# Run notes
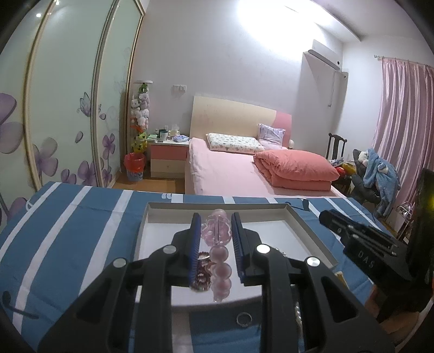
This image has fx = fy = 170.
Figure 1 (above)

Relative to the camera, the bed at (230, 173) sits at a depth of 1.35 m.
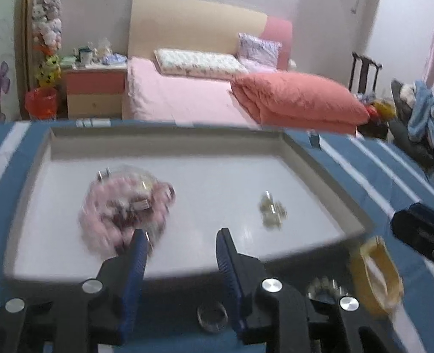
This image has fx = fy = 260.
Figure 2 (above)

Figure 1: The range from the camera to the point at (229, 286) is 0.10 m.
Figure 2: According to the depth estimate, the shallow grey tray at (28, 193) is 0.18 m from the camera.
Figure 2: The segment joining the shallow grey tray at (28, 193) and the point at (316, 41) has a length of 2.90 m.
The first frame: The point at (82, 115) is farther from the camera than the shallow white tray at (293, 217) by 0.54 m.
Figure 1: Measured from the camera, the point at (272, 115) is 2.17 m away.
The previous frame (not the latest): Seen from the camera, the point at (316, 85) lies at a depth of 2.14 m.
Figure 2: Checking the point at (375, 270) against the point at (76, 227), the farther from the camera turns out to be the point at (375, 270).
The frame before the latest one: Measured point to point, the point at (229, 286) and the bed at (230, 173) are 1.26 m apart.
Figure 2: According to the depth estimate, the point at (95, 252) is 0.18 m from the camera.
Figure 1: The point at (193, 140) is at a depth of 2.02 m.
